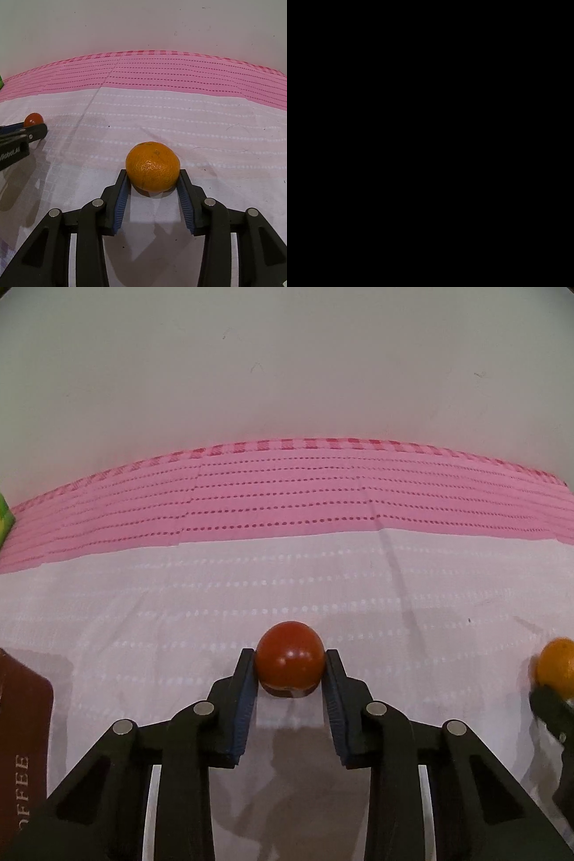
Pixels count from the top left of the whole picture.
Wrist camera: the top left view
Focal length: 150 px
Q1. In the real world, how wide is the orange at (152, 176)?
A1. Best guess: 4.2 cm.

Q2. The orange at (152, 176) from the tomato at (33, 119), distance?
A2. It's about 16.7 cm.

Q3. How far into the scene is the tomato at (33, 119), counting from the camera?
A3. About 14.6 cm.

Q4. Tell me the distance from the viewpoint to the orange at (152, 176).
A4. Approximately 10.1 cm.

